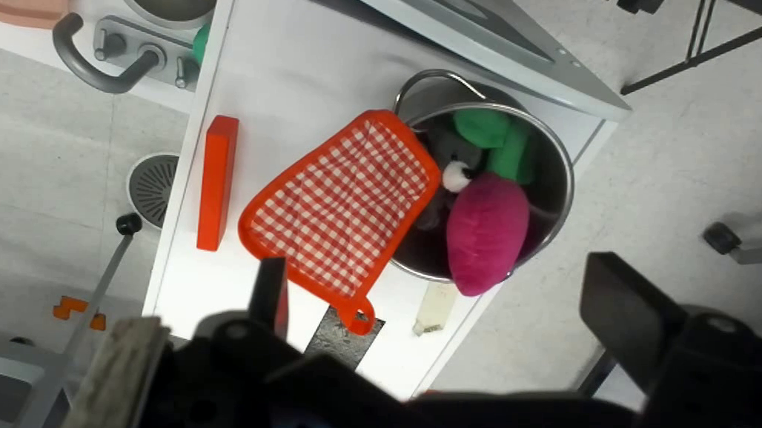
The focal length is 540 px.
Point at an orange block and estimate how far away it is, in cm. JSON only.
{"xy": [223, 129], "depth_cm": 34.1}
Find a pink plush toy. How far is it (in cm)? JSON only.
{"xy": [486, 227], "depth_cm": 30.8}
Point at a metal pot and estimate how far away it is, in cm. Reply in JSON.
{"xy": [456, 94], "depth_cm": 30.7}
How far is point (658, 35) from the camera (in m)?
1.07
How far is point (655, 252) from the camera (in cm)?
137.3
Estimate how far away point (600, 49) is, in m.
1.09
